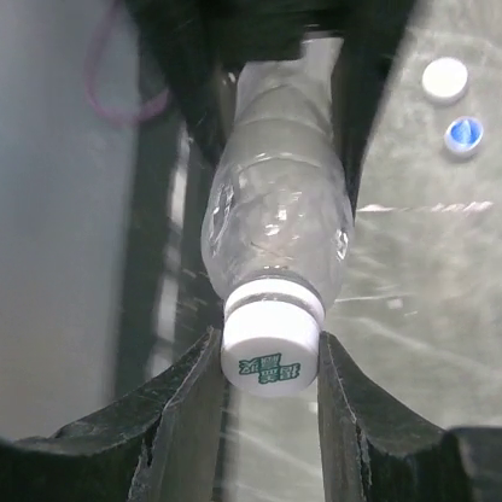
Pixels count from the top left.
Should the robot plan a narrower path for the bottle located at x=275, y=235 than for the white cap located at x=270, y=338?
no
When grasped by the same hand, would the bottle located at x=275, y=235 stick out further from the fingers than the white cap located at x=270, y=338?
yes
